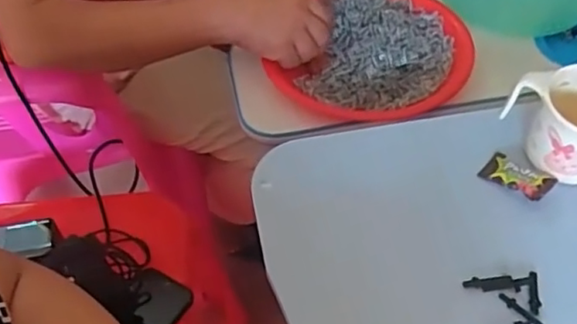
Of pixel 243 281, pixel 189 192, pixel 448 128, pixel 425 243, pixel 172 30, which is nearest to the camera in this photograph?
pixel 425 243

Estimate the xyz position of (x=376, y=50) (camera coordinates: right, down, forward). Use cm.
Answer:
(9.6, -12.2, 68.0)

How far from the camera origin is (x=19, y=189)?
102.3cm

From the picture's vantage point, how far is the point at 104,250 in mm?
740

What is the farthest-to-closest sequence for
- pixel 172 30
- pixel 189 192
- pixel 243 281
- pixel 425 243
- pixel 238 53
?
pixel 243 281 > pixel 189 192 > pixel 238 53 > pixel 172 30 > pixel 425 243

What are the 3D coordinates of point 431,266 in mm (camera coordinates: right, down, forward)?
(109, 79, 463)

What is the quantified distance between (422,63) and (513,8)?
13.3 centimetres

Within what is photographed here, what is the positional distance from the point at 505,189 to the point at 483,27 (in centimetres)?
32.1

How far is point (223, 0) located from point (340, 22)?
6.11 inches

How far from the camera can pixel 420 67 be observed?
0.686 metres

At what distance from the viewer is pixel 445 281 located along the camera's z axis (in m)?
0.456

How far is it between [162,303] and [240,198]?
382 millimetres

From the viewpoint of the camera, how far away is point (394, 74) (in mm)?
672

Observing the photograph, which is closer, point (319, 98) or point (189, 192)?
point (319, 98)

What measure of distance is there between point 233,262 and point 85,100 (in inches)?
23.97

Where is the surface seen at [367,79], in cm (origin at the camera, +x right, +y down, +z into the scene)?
(8.5, -8.9, 66.7)

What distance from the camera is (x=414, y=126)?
0.553m

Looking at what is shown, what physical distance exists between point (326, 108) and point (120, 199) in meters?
0.364

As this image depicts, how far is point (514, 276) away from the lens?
45.6 cm

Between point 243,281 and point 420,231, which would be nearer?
point 420,231

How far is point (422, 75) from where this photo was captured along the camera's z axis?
0.682 m

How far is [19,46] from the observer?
0.689 m
